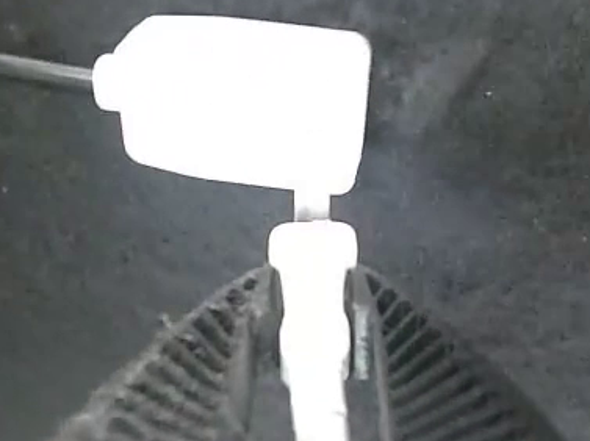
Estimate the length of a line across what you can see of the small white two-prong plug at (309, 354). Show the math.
Physical size ≈ 1.2 cm
Edges: (280, 354), (349, 354)
Size in the image = 349 - 280 = 69 px
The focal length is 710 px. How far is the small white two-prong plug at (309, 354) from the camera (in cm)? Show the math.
Depth = focal length · physical size / size in the image = 710 · 1.2 / 69 = 12.3 cm
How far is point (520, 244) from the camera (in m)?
0.174
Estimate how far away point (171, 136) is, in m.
0.144
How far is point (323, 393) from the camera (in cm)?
12.0
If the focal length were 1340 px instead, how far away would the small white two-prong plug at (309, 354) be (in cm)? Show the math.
Depth = focal length · physical size / size in the image = 1340 · 1.2 / 69 = 23.3 cm
